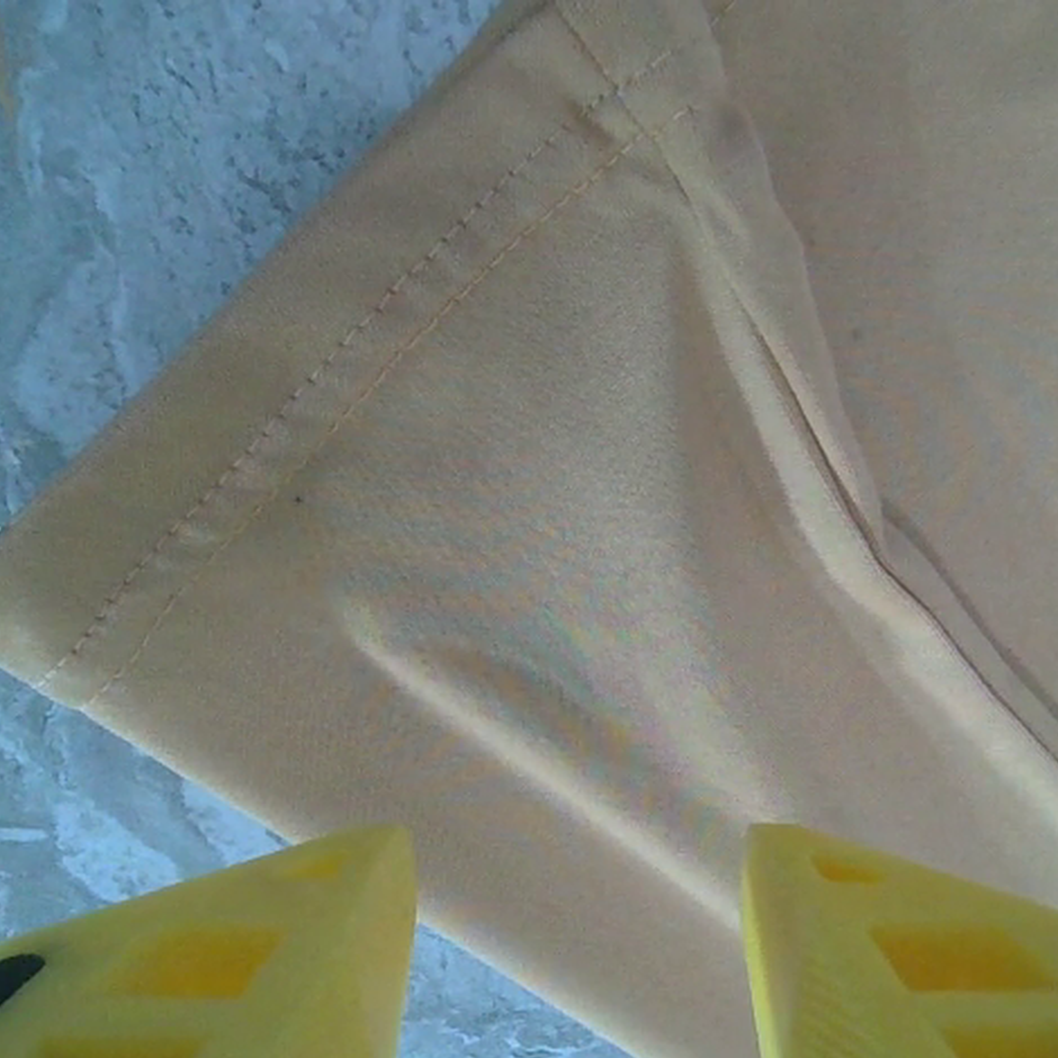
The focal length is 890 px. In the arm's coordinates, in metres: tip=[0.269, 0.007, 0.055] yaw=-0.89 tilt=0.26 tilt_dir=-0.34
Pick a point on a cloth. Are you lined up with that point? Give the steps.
Cloth: at (741, 428)
Spot straight below the gripper: (517, 703)
Offset right in the image ≈ 0.033 m
Offset up in the image ≈ 0.038 m
Image right, in the arm's axes = (cos(yaw), sin(yaw)) = (cos(-0.89), sin(-0.89)) = (0.629, -0.777)
Image up, in the arm's axes = (-sin(yaw), cos(yaw)) = (0.777, 0.629)
Move = offset right × image right + offset up × image up = 0.033 × (0.629, -0.777) + 0.038 × (0.777, 0.629) = (0.050, -0.002) m
Target = tip + move = (0.269, 0.007) + (0.050, -0.002) = (0.319, 0.005) m
Length of the move = √(0.050² + (-0.002)²) = 0.050 m
Lined up (within 0.02 m)? 0.050 ≥ 0.02, so no
